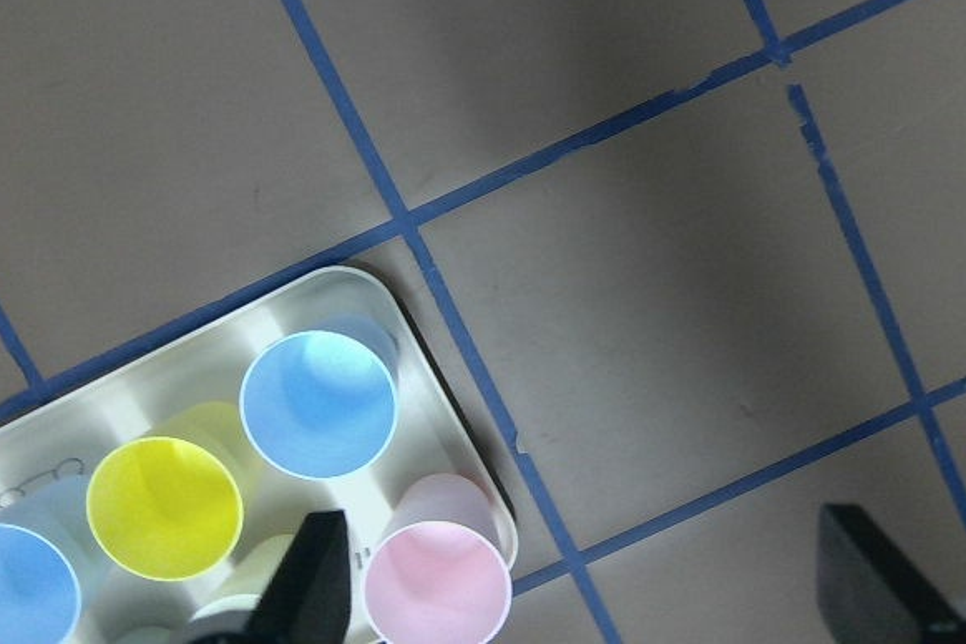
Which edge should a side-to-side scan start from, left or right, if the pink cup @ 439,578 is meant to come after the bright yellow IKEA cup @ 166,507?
left
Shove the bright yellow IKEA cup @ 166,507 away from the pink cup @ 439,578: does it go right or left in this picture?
left
